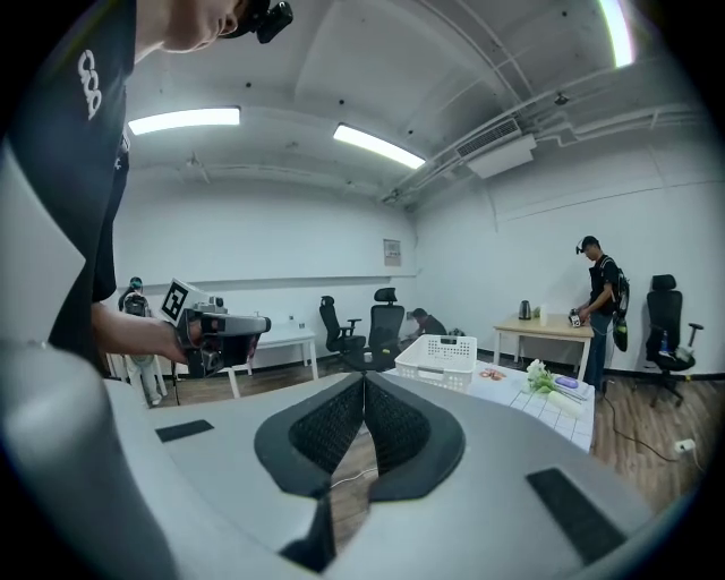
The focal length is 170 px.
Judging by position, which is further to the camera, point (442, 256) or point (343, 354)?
point (442, 256)

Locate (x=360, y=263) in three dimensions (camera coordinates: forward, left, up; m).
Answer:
(3.167, 0.063, 0.491)

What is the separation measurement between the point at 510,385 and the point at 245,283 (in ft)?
10.05

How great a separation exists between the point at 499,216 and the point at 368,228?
2.30 metres

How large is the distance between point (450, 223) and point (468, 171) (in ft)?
3.31

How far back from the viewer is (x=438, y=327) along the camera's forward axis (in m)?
2.60

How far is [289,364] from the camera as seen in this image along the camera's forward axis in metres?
2.58

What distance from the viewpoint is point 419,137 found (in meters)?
2.02

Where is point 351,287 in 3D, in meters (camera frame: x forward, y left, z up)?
(3.130, 0.229, 0.046)

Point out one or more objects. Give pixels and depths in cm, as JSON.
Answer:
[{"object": "basket", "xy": [445, 355], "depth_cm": 75.1}]

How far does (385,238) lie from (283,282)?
2142mm

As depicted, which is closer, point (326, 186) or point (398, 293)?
point (326, 186)

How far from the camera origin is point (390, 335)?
199.4cm

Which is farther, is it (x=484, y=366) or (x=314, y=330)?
(x=314, y=330)

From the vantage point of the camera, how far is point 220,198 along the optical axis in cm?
205.3

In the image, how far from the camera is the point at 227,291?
218.0 cm

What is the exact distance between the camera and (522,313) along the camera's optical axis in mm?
1593

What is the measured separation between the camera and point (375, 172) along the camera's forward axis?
2785 millimetres
